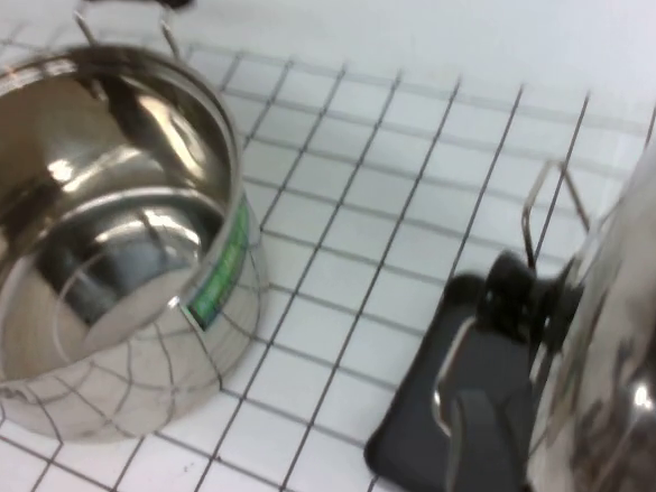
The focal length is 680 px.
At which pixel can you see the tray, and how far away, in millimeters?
(422,423), 99 millimeters

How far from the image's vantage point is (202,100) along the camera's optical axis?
41.0cm

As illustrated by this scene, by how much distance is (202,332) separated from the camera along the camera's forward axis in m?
0.37

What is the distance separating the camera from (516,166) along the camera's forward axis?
500 mm

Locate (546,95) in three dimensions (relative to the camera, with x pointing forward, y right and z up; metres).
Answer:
(0.528, 0.168, 0.115)

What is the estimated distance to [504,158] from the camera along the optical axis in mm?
505

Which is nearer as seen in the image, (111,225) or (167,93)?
(167,93)

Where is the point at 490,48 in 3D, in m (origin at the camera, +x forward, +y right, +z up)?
(0.516, 0.122, 0.148)

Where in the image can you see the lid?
[635,365]

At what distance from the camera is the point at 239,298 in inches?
15.79

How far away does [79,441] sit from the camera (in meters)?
0.41

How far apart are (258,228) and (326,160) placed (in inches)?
3.44

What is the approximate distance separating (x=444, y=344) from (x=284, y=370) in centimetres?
10.5

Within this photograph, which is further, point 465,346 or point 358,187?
point 358,187

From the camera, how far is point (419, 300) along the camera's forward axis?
0.46m

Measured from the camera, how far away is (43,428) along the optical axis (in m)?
0.39

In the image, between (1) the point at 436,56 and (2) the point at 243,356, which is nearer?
(2) the point at 243,356

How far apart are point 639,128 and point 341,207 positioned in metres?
0.22
